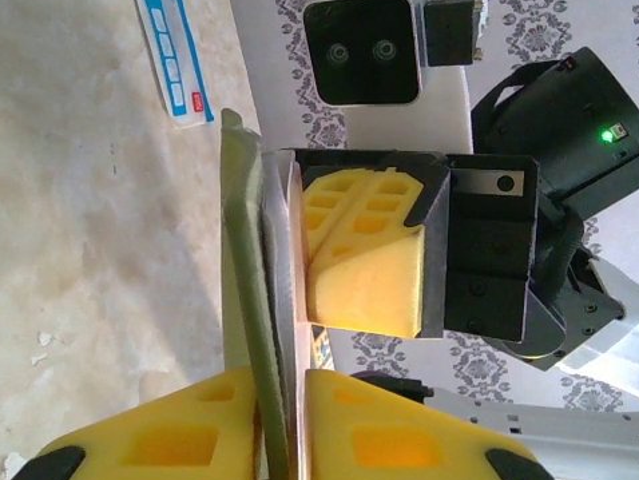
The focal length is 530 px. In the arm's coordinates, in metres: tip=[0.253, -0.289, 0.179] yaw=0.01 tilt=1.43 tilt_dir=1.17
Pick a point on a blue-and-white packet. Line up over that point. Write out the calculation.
Blue-and-white packet: at (167, 26)
Going straight down, the gripper lands: left of the image
Gap right in the image ~ 0.113 m
Gap up in the image ~ 0.360 m
Image right, in the arm's axes = (cos(yaw), sin(yaw)) = (cos(0.01), sin(0.01)) = (1.000, 0.010)
Image up, in the arm's axes = (-sin(yaw), cos(yaw)) = (-0.010, 1.000)
Move = gap right * image right + gap up * image up = 0.113 * (1.000, 0.010) + 0.360 * (-0.010, 1.000) = (0.109, 0.361) m
New position = tip + move = (0.253, -0.289) + (0.109, 0.361) = (0.362, 0.072) m
Length of the move = sqrt(0.109**2 + 0.361**2) = 0.377 m
Lined up before the move (within 0.02 m)? 0.377 >= 0.02, so no
